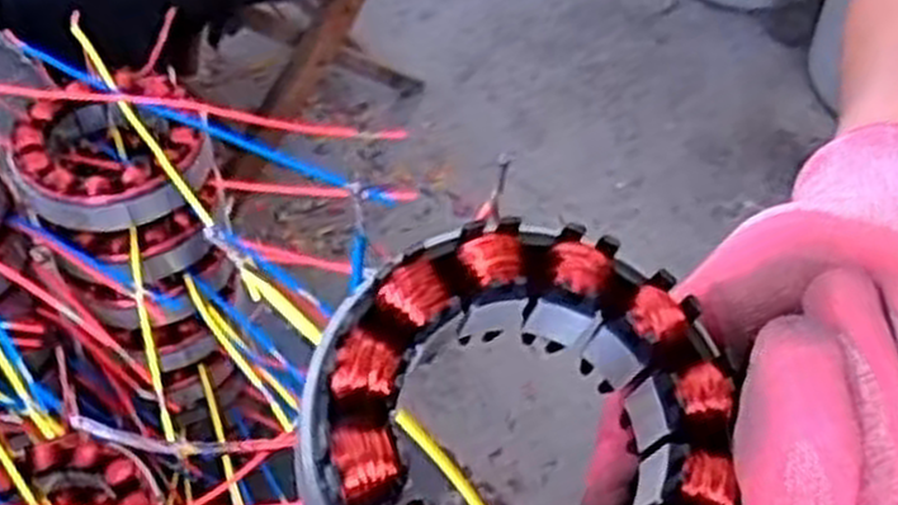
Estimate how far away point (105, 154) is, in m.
0.467
